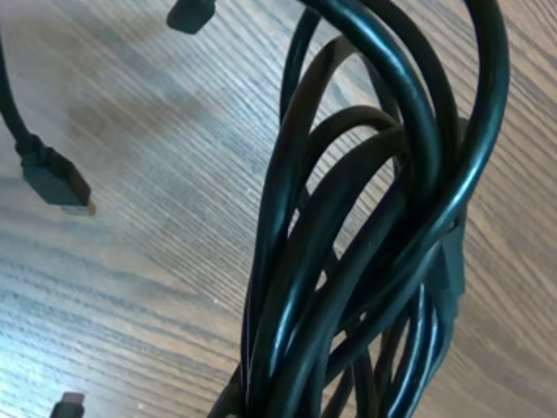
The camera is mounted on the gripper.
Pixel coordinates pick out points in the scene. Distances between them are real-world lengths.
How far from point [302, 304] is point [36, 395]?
284 mm

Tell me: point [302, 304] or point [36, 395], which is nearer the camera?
Point [302, 304]

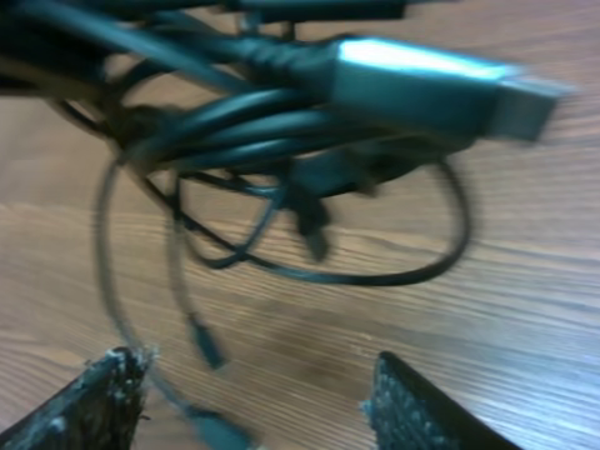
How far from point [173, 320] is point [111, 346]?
70 mm

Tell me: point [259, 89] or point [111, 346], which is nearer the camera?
Point [259, 89]

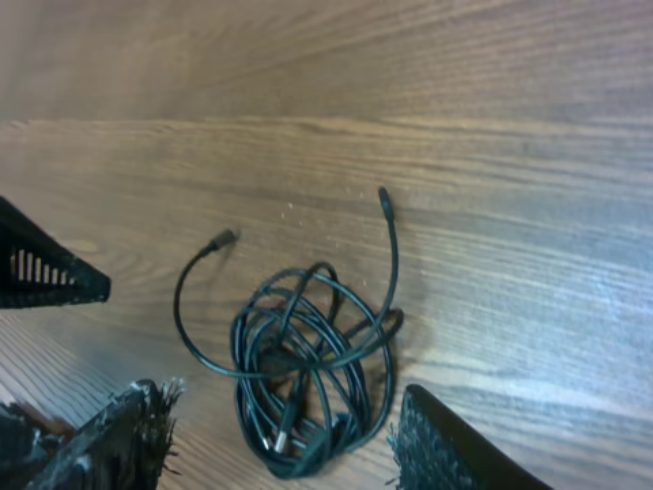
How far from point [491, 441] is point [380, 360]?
80 mm

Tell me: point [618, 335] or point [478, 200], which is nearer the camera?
Point [618, 335]

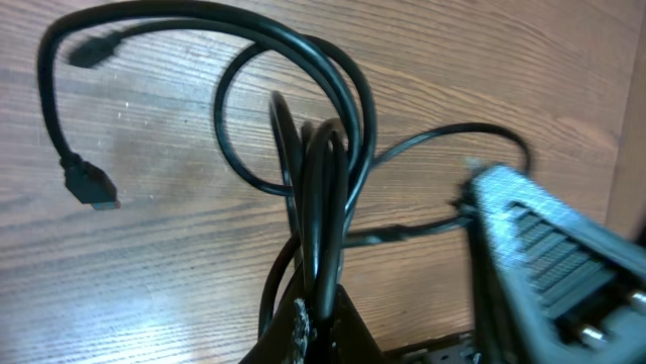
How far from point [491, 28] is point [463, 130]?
151 mm

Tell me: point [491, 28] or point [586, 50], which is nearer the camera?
Point [491, 28]

